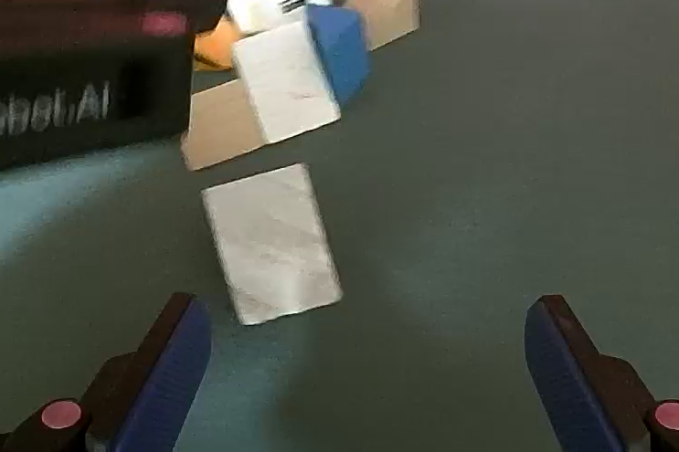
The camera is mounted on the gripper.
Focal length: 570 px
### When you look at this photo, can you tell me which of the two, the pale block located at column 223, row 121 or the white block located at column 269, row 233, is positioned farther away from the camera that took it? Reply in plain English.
Between the pale block located at column 223, row 121 and the white block located at column 269, row 233, the one lying at greater depth is the pale block.

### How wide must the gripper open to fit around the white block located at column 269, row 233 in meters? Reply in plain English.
The real-world width of the white block located at column 269, row 233 is close to 0.031 m.

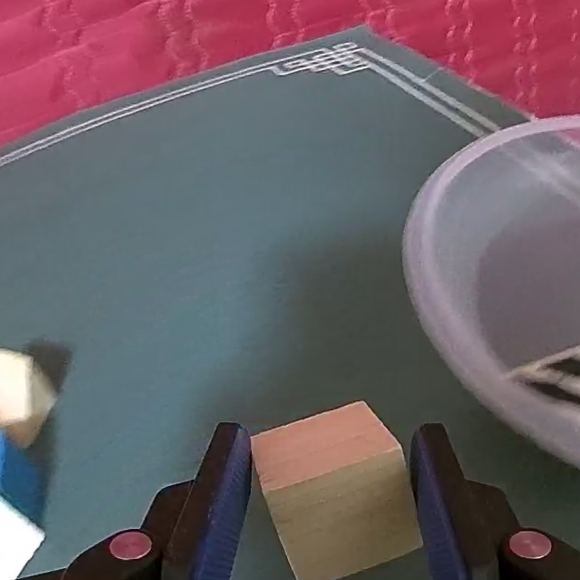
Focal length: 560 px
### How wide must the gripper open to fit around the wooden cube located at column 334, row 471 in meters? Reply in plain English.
The real-world width of the wooden cube located at column 334, row 471 is close to 0.030 m.

